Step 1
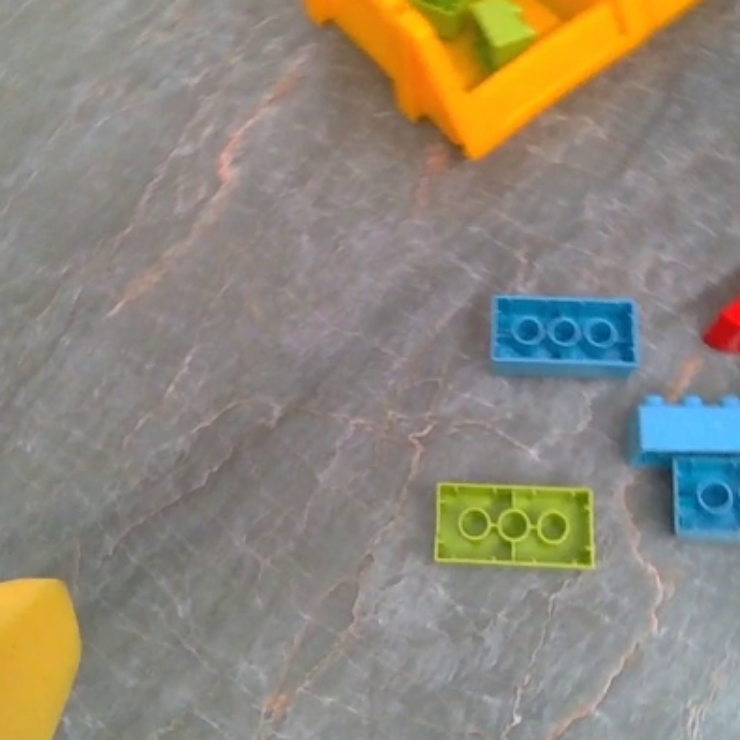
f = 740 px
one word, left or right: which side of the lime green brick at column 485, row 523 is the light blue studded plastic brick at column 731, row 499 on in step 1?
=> right
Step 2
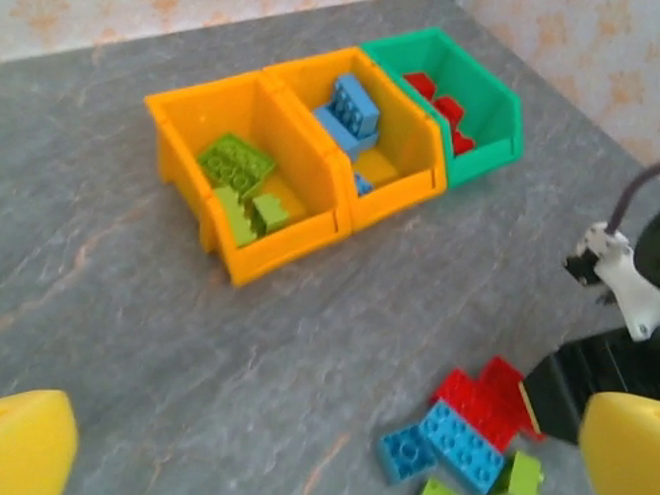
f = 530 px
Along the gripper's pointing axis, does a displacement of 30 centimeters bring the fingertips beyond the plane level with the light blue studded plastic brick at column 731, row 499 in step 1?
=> yes
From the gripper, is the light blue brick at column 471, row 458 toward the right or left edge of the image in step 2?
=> right
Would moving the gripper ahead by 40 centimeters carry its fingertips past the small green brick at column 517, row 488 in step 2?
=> yes
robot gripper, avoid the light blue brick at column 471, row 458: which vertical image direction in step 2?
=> up
